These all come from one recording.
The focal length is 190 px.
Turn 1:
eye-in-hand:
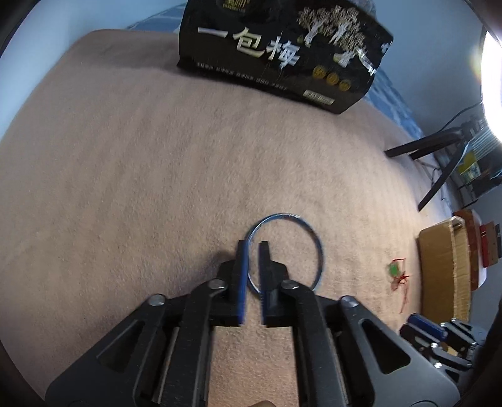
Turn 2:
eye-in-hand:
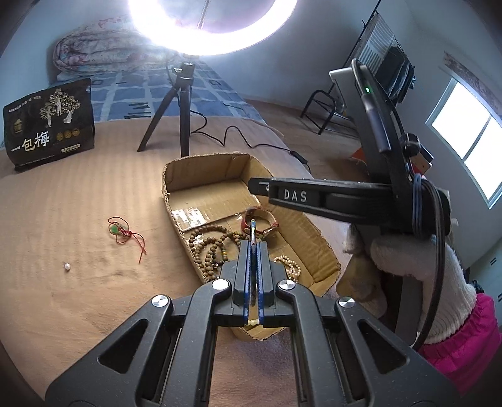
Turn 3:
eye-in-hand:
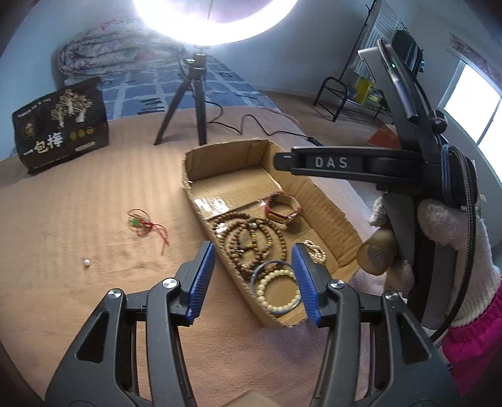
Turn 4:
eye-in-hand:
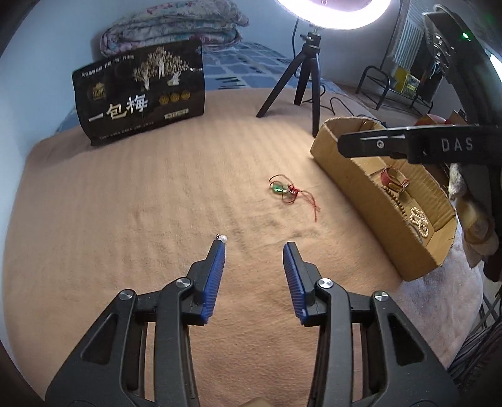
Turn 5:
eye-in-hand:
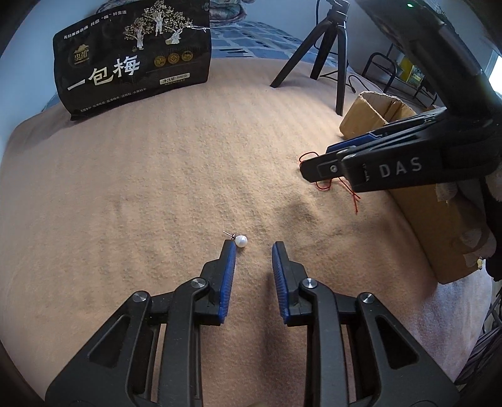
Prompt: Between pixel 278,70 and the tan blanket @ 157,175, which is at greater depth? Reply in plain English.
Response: Ranking pixel 278,70 and the tan blanket @ 157,175 by depth, the farther comes out as pixel 278,70.

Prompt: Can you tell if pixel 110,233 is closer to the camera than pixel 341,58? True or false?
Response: true

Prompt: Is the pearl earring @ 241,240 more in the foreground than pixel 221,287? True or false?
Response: false

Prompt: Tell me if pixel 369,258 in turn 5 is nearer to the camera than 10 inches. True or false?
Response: true

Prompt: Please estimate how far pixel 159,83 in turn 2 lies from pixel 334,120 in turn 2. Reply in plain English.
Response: Pixel 334,120 in turn 2 lies at a distance from pixel 159,83 in turn 2 of about 87.4 inches.

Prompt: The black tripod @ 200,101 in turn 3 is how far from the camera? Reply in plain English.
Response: The distance between the lens and the black tripod @ 200,101 in turn 3 is 11.8 inches.

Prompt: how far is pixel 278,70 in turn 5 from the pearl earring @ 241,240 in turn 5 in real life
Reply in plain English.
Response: The real-world distance between the pearl earring @ 241,240 in turn 5 and pixel 278,70 in turn 5 is approximately 13.7 inches.

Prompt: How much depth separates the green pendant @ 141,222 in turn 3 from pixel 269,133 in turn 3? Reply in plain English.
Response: The depth of pixel 269,133 in turn 3 minus the depth of the green pendant @ 141,222 in turn 3 comes out to 9.5 inches.

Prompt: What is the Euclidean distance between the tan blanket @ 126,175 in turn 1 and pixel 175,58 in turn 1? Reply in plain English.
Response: From the tan blanket @ 126,175 in turn 1 to pixel 175,58 in turn 1 it is 6.9 inches.

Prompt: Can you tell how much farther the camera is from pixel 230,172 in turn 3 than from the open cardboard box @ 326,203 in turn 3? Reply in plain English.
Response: The depth gap between the open cardboard box @ 326,203 in turn 3 and the farther pixel 230,172 in turn 3 is 2.5 inches.

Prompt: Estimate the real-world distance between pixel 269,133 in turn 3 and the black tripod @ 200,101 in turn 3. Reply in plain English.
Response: The Euclidean distance from pixel 269,133 in turn 3 to the black tripod @ 200,101 in turn 3 measures 8.9 inches.

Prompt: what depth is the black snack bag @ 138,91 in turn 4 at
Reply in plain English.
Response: Looking through the camera, the black snack bag @ 138,91 in turn 4 is about 9.7 inches away.

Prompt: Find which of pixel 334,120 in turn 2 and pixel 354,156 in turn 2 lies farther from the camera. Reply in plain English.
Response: From the camera's viewpoint, the farther of pixel 334,120 in turn 2 and pixel 354,156 in turn 2 is pixel 334,120 in turn 2.

